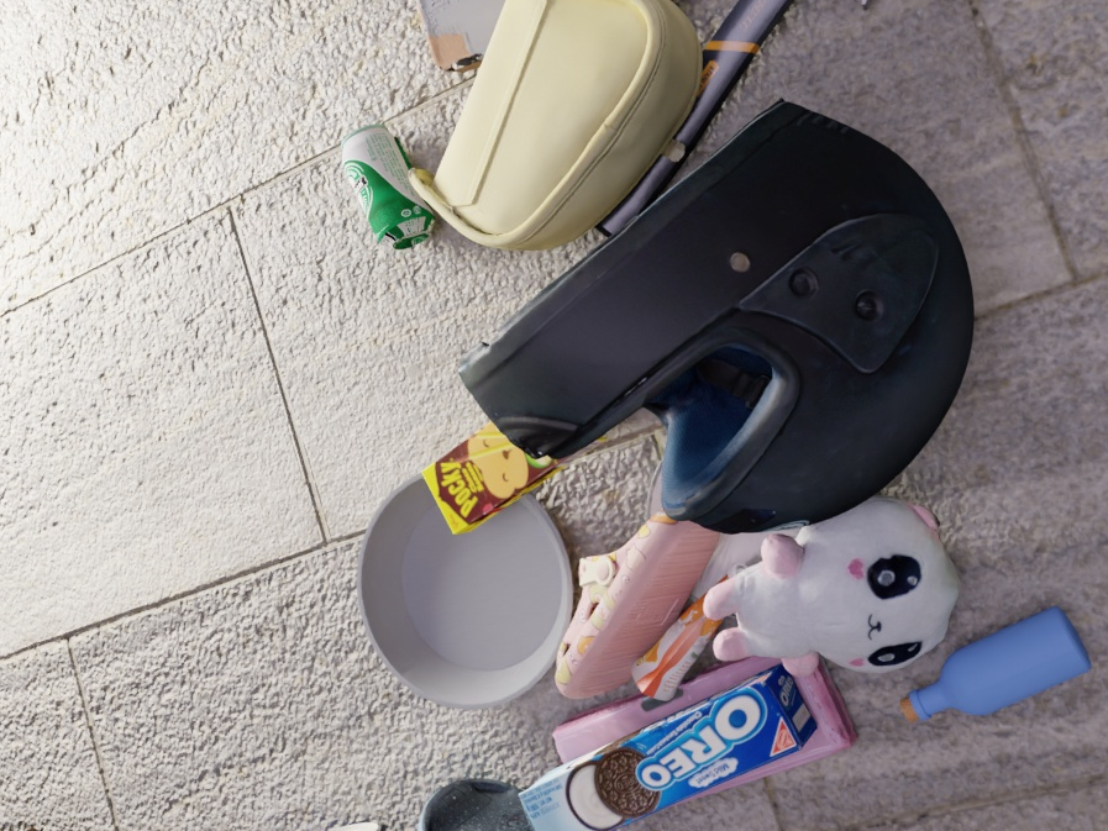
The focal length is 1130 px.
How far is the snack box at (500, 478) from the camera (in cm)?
89.0
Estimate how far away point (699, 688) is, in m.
0.86
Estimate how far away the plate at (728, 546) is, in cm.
87.5
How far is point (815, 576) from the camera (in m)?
0.74
